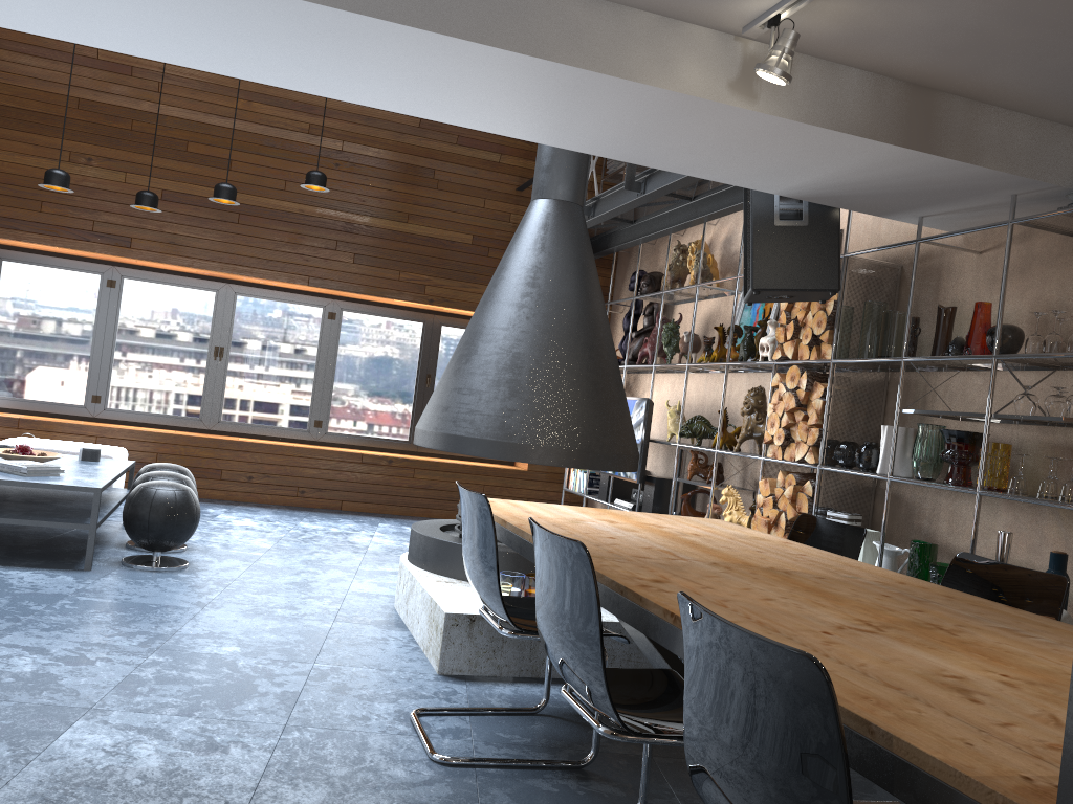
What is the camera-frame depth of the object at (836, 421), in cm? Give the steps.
Opposite edges: (807, 421), (873, 419)
True size across the view ≈ 35.8 cm
Size in the image = √((873 − 807)² + (421 − 419)²) = 66 px
Focal length ≈ 930 px
Distance = focal length × true size / size in the image = 930 × 35.8 / 66 = 504.5 cm
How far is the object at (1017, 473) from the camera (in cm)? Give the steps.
Opposite edges: (1019, 455), (1018, 496)
True size across the view ≈ 16.8 cm
Size in the image = √((1019 − 1018)² + (496 − 455)²) = 41 px
Distance = focal length × true size / size in the image = 930 × 16.8 / 41 = 381.1 cm
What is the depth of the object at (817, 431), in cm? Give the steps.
Opposite edges: (799, 429), (866, 431)
True size across the view ≈ 36.5 cm
Size in the image = √((866 − 799)² + (431 − 429)²) = 67 px
Distance = focal length × true size / size in the image = 930 × 36.5 / 67 = 506.6 cm
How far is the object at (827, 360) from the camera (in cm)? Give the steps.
Opposite edges: (811, 351), (847, 361)
True size across the view ≈ 20.7 cm
Size in the image = √((847 − 811)² + (361 − 351)²) = 37 px
Distance = focal length × true size / size in the image = 930 × 20.7 / 37 = 520.3 cm
